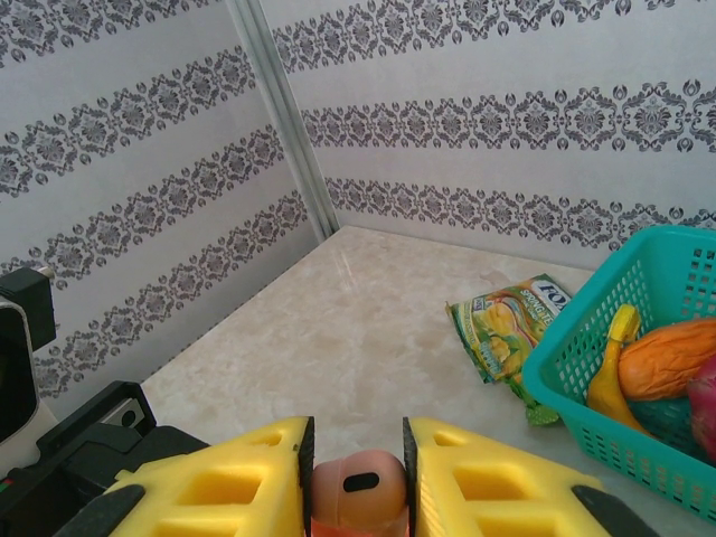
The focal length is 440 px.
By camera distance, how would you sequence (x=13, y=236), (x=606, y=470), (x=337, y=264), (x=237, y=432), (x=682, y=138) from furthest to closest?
1. (x=337, y=264)
2. (x=13, y=236)
3. (x=237, y=432)
4. (x=682, y=138)
5. (x=606, y=470)

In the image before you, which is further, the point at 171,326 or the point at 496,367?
the point at 171,326

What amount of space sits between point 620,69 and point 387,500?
502 mm

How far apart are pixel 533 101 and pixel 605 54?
0.088 meters

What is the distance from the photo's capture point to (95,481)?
4.74 inches

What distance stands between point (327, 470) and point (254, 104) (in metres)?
0.780

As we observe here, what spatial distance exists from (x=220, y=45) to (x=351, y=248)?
401mm

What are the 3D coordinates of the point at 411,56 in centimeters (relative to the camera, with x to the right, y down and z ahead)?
(7.1, -29.0, 58.5)

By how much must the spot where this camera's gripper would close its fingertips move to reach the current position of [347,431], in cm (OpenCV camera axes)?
(-1.3, 14.0, 39.5)

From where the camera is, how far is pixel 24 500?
11.8cm

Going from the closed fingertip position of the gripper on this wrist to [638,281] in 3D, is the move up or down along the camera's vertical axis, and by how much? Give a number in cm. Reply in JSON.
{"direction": "up", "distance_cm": 2.7}

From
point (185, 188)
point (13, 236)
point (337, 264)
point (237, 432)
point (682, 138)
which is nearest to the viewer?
point (682, 138)

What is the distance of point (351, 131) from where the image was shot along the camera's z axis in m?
0.742

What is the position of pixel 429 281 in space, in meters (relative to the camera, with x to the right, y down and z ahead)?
(0.107, 0.012, 0.668)

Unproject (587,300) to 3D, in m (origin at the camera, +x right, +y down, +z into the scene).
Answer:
(0.208, 0.025, 0.397)

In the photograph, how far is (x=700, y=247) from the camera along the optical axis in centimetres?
42.6

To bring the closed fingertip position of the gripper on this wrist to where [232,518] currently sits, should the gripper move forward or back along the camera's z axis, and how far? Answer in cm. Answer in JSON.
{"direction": "back", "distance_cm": 3.7}

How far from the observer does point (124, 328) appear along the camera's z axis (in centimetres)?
69.2

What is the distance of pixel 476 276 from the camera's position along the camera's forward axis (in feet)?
2.114

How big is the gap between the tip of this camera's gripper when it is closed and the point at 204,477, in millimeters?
35

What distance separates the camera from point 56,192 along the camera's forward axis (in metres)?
0.591

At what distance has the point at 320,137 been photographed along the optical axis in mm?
806

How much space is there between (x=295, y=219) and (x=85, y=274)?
1.264 ft

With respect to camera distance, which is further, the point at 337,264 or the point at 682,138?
the point at 337,264

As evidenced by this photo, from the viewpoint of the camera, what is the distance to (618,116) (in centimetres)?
46.0

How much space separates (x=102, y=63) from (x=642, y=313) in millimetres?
740

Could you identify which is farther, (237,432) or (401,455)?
(237,432)
